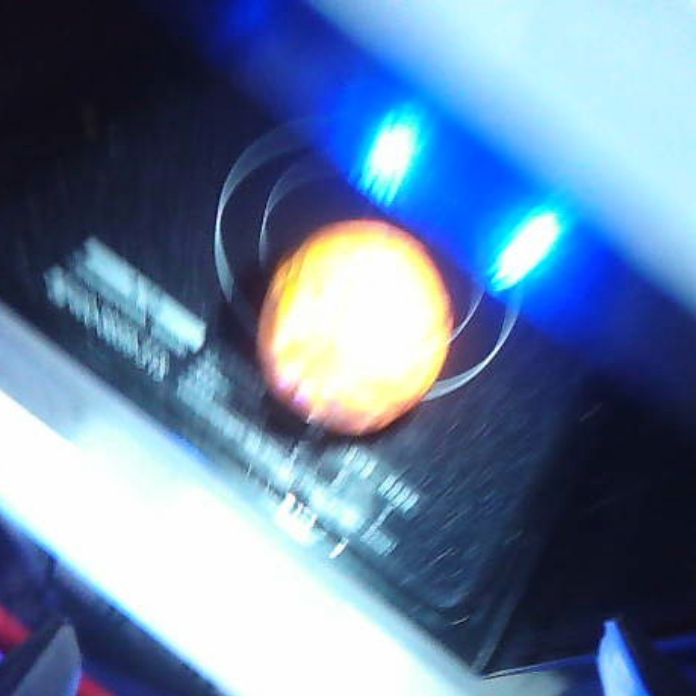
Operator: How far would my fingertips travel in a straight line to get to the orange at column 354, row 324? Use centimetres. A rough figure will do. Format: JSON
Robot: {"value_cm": 16}
